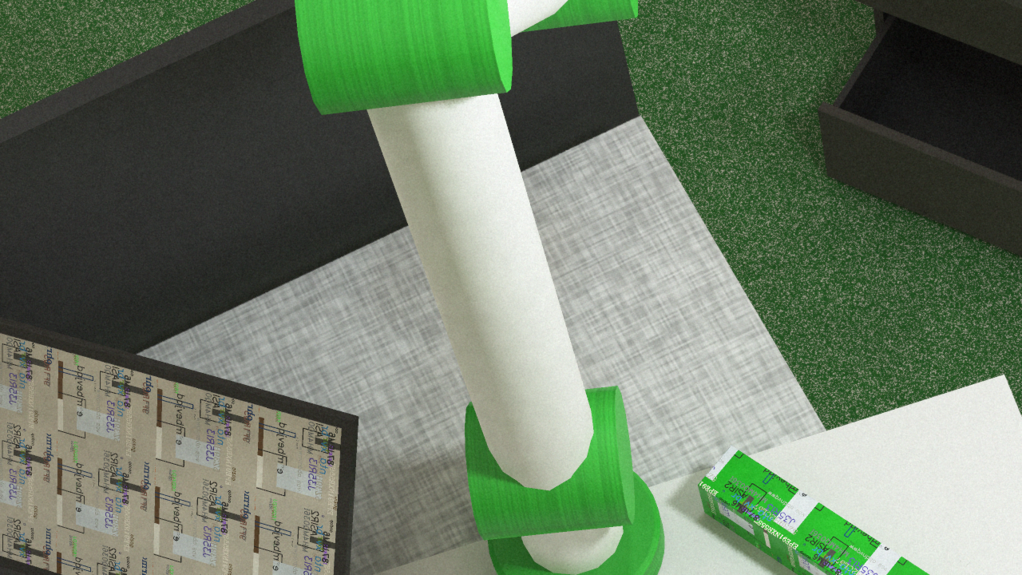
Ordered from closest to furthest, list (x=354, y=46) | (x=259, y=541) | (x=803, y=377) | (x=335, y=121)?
(x=354, y=46), (x=259, y=541), (x=335, y=121), (x=803, y=377)

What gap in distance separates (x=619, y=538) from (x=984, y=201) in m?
1.158

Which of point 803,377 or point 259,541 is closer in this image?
point 259,541

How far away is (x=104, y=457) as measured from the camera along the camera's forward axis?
226.4 centimetres

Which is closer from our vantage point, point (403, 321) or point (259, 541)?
point (259, 541)

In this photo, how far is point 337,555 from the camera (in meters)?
2.216

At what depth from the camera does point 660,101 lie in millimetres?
3537

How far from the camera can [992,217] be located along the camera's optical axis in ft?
10.857

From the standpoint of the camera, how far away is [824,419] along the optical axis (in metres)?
3.299

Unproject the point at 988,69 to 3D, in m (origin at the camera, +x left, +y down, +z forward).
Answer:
(-0.530, -0.241, 3.468)

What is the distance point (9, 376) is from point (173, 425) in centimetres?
13.5

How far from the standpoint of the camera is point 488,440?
210.6cm

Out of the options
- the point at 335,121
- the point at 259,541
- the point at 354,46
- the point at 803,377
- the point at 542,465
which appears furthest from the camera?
the point at 803,377

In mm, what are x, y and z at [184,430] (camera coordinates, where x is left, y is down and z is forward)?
(233, 102, 2225)

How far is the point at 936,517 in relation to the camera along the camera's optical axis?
2.254 m

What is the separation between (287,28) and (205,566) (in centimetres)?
39.5

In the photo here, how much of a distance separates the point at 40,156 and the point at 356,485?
34.0 cm

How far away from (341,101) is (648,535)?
630mm

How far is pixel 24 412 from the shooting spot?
7.470 ft

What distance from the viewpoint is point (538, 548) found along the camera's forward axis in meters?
2.217

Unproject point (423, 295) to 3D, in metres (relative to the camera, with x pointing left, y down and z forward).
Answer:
(0.068, 0.006, 2.421)

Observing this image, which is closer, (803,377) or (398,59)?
(398,59)

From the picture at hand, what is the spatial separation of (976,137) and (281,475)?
142.4cm
